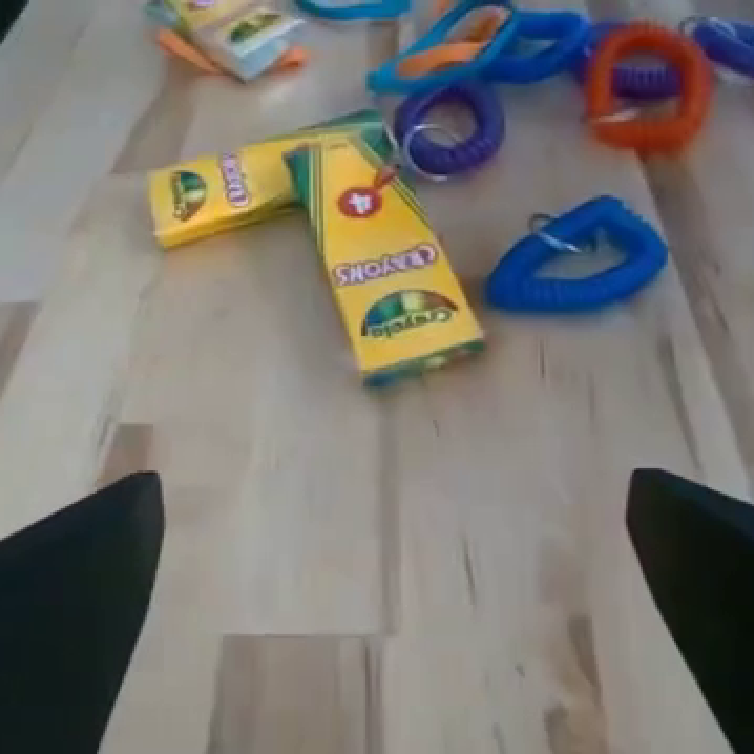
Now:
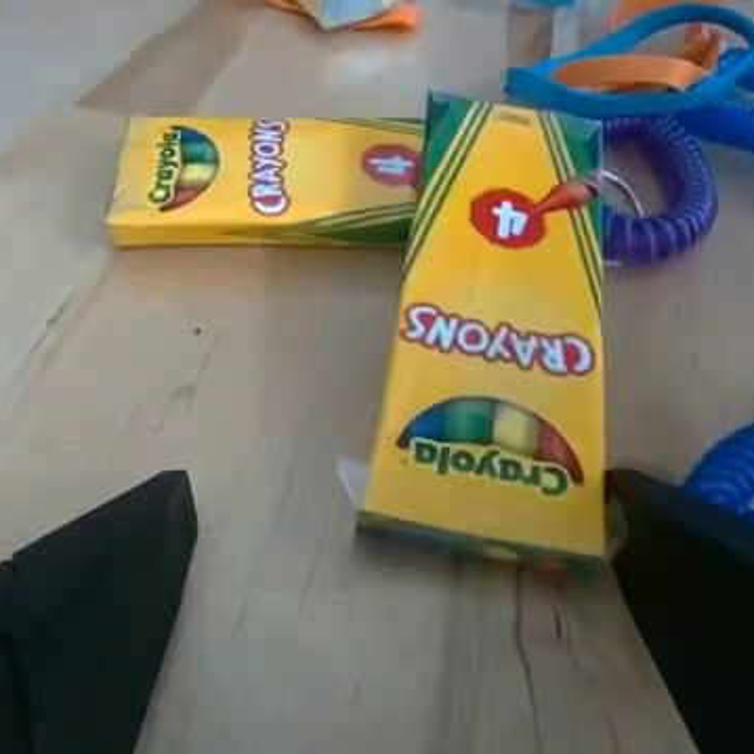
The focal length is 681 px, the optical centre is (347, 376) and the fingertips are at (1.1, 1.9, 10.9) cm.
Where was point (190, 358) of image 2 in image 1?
[224, 301]
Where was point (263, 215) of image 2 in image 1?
[239, 207]
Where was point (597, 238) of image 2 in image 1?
[413, 187]
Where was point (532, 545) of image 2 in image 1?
[449, 347]
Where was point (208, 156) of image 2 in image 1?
[198, 183]
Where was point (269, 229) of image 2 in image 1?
[245, 215]
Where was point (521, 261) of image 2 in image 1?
[377, 221]
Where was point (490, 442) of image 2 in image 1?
[405, 312]
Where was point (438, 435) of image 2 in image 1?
[379, 321]
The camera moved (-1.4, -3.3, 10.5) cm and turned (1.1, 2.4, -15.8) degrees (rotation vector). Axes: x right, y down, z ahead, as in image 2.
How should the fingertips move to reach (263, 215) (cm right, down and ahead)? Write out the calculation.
In image 1: (239, 207)
Lens distortion: small
Without the rotation = (239, 207) rotated by (-1.1, -2.4, 15.8) degrees = (259, 193)
Parallax in y = 193 - 215 = -22 px
Pixels from centre = 193 - 376 = -183 px
Depth = (focal length * move down - pixels from centre * move ahead) / parallax = (681 * (-3.3) - (-183) * 10.5) / (-22) = (-2247.3 - (-1921.5)) / (-22) = -325.8 / (-22) = 14.8 cm
Right of the camera = (x - centre x) * depth / focal length = (263 - 347) * 14.8 / 681 = -1.8 cm
Down from the camera = (y - centre y) * depth / focal length = (215 - 376) * 14.8 / 681 = -3.5 cm
Offset = (right, down, depth) - fingertips = (-1.8, -3.5, 14.8) - (1.1, 1.9, 10.9) = (-2.9, -5.4, 3.9) cm
Between the fingers? no
